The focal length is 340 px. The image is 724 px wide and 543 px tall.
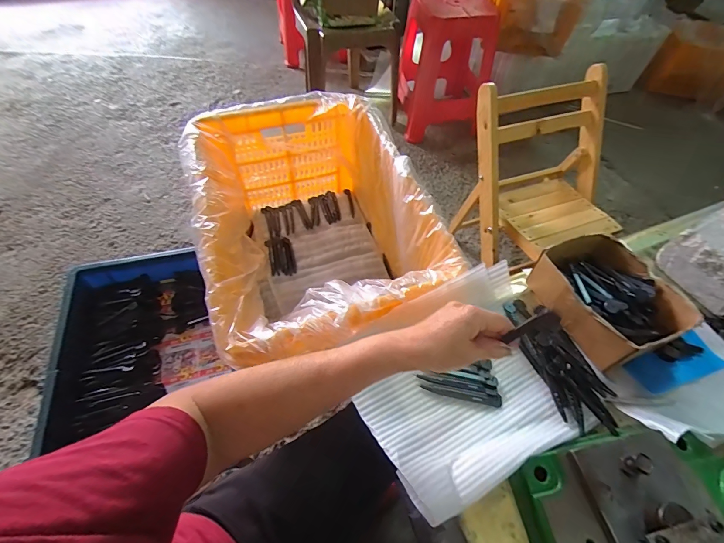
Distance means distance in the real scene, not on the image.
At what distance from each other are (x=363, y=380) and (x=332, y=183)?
2.144 feet

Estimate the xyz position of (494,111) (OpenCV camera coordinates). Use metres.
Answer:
(0.325, -0.389, 0.830)

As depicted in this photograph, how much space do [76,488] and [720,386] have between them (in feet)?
2.054

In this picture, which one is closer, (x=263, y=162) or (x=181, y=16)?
(x=263, y=162)

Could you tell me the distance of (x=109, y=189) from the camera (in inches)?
53.61

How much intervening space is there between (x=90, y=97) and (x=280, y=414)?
6.207ft

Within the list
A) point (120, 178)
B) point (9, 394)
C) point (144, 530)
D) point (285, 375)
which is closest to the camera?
point (144, 530)

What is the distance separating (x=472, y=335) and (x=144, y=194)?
4.736 ft

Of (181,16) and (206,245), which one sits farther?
(181,16)

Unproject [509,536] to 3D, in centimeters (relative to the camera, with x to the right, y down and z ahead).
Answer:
(14.7, 26.4, 33.6)

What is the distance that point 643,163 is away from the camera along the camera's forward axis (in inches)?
68.06

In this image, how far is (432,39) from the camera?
1.220 metres

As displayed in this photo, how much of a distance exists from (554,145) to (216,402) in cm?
173.5

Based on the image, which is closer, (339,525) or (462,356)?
(462,356)

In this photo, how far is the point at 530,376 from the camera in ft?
1.415

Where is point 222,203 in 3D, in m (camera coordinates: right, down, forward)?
(-0.221, -0.108, 0.553)

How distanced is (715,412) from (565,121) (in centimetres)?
81.4

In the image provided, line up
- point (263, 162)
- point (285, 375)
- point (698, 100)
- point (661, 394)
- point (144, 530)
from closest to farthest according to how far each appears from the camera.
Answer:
point (144, 530), point (285, 375), point (661, 394), point (263, 162), point (698, 100)

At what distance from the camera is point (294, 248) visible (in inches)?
30.86

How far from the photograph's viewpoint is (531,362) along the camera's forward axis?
1.423 feet

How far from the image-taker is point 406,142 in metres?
1.557

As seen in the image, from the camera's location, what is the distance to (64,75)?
182.9 cm

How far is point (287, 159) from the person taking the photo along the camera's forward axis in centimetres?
77.7
